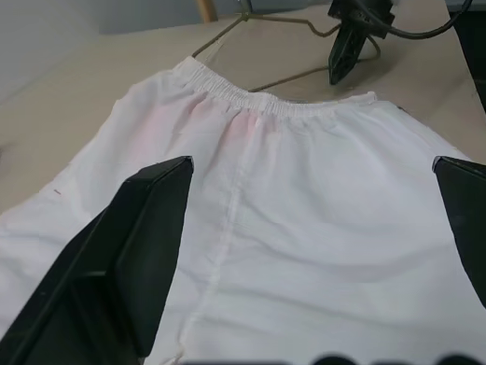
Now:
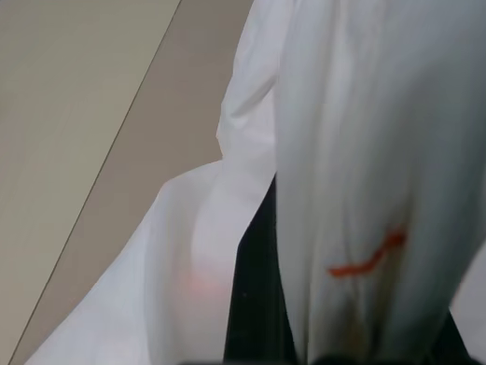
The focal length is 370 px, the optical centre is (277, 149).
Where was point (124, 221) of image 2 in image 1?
hidden
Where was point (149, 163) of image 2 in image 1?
hidden
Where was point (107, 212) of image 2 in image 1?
hidden
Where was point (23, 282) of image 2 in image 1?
out of view
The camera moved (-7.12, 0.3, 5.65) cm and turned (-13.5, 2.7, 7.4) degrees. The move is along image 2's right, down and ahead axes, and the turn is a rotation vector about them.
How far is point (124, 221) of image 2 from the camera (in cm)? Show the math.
Match in image 1: hidden, so can't triangulate
Estimated depth ≈ 26.8 cm
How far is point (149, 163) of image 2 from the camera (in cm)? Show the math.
Match in image 1: hidden, so can't triangulate
Estimated depth ≈ 29.6 cm
